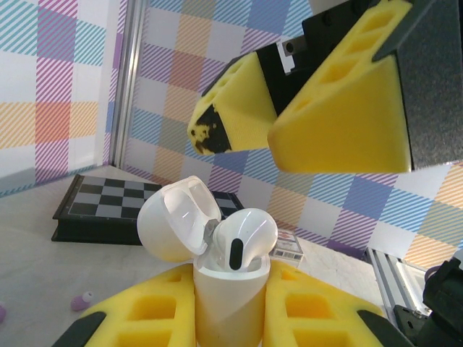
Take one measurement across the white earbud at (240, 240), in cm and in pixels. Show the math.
Actual size: about 1.9 cm
Endpoints: (219, 257), (271, 216)
Size in the image = sqrt((271 - 219)^2 + (257 - 216)^2) = 66 px
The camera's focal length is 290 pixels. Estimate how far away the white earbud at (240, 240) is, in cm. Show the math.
Distance = focal length * actual size / size in the image = 290 * 1.9 / 66 = 8.3 cm
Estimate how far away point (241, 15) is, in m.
0.671
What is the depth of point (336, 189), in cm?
69.6
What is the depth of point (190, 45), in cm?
72.3
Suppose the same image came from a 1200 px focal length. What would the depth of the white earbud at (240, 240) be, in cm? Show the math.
Distance = focal length * actual size / size in the image = 1200 * 1.9 / 66 = 34.5 cm
